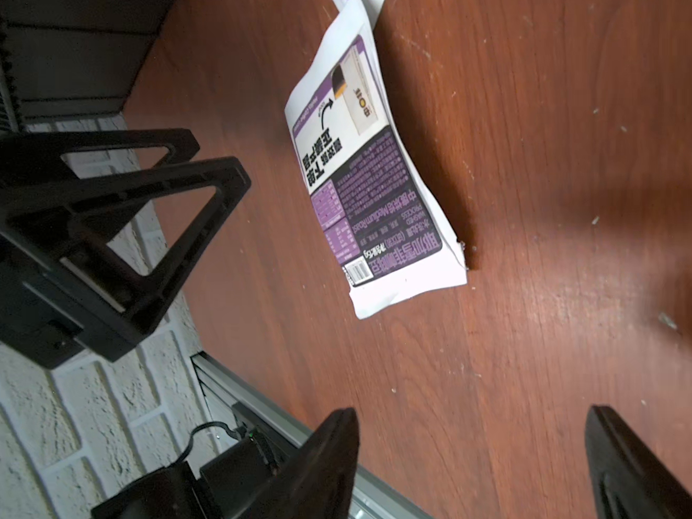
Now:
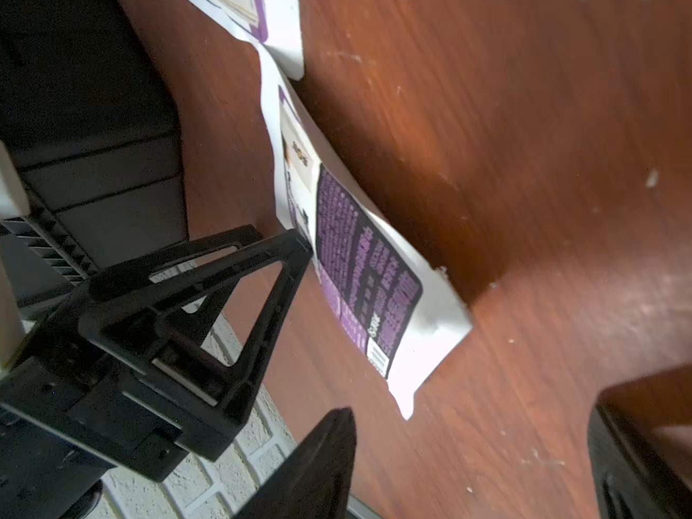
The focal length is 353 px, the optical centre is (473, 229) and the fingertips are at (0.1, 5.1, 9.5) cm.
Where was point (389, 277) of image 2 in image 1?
[416, 230]
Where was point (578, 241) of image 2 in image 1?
[542, 240]
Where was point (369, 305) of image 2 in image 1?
[379, 237]
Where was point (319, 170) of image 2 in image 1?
[382, 128]
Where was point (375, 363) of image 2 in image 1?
[350, 274]
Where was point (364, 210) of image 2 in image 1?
[414, 177]
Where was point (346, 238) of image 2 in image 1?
[384, 186]
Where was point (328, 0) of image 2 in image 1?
[419, 3]
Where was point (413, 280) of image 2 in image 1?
[437, 240]
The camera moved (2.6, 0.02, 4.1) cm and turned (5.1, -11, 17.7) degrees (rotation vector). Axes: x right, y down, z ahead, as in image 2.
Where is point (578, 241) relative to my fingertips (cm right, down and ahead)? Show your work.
In image 1: (542, 240)
Lens distortion: small
Without the rotation = (542, 240) rotated by (-5.1, 11, -17.7) degrees = (621, 239)
Disparity in x = 621 − 578 = 43 px
Pixels from centre = 621 − 473 = 148 px
Depth = (focal length × move right − pixels from centre × move ahead) ÷ disparity = (353 × 2.6 − 148 × 4.1) ÷ 43 = (917.8 − 606.8) ÷ 43 = 311 ÷ 43 = 7.2 cm
Right of the camera = (x − centre x) × depth ÷ focal length = (578 − 473) × 7.2 ÷ 353 = 2.1 cm
Down from the camera = (y − centre y) × depth ÷ focal length = (241 − 229) × 7.2 ÷ 353 = 0.2 cm
Offset = (right, down, depth) − fingertips = (2.1, 0.2, 7.2) − (0.1, 5.1, 9.5) = (2.0, -4.9, -2.3) cm
Would the fingertips close on that exact spot? no
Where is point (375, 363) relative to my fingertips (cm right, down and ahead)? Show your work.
In image 1: (350, 274)
Lens distortion: small
Without the rotation = (350, 274) rotated by (-5.1, 11, -17.7) degrees = (443, 328)
Disparity in x = 443 − 375 = 68 px
Pixels from centre = 443 − 473 = -30 px
Depth = (focal length × move right − pixels from centre × move ahead) ÷ disparity = (353 × 2.6 − (-30) × 4.1) ÷ 68 = (917.8 − (-123)) ÷ 68 = 1040.8 ÷ 68 = 15.3 cm
Right of the camera ≈ -4.3 cm
Down from the camera ≈ 5.4 cm
Offset = (right, down, depth) − fingertips = (-4.3, 5.4, 15.3) − (0.1, 5.1, 9.5) = (-4.4, 0.3, 5.8) cm
Would the fingertips close on that exact spot? no
